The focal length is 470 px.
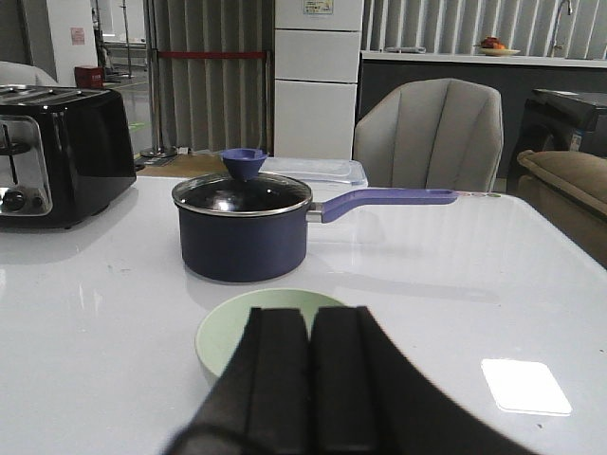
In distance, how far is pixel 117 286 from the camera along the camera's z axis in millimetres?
541

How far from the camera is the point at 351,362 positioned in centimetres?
9.5

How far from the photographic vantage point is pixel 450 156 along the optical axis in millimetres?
1603

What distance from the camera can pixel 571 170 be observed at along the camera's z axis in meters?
1.51

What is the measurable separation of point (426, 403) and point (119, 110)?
818 millimetres

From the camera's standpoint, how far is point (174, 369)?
1.353 feet

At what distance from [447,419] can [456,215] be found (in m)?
0.77

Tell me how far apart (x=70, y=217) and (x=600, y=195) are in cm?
133.5

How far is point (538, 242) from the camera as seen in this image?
71.0 cm

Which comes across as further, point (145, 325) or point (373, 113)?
point (373, 113)

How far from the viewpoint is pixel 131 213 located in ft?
2.47

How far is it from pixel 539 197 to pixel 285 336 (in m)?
1.78

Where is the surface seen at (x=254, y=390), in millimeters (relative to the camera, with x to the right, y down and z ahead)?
(-8, 31, 83)

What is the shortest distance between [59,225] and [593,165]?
149.2cm

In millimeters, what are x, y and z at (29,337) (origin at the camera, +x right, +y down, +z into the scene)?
(-256, 115, 446)

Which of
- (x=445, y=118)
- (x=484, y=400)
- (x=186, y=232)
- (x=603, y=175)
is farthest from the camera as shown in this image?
(x=445, y=118)

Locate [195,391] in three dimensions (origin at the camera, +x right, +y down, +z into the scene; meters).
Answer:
(-0.086, 0.145, 0.387)

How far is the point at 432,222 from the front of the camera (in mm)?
770

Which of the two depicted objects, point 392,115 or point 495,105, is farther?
point 392,115

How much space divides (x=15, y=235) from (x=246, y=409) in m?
0.70

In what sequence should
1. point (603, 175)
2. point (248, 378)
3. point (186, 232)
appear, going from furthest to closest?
1. point (603, 175)
2. point (186, 232)
3. point (248, 378)

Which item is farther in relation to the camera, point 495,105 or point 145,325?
point 495,105

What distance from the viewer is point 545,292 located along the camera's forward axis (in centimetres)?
56.5
